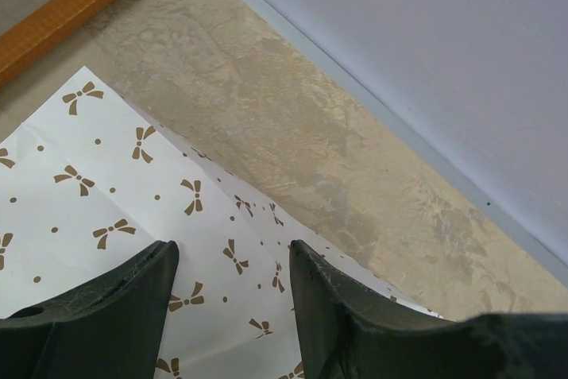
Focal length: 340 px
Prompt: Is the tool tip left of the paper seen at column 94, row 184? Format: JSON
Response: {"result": false}

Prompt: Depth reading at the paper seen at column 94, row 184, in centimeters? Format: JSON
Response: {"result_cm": 15.0}

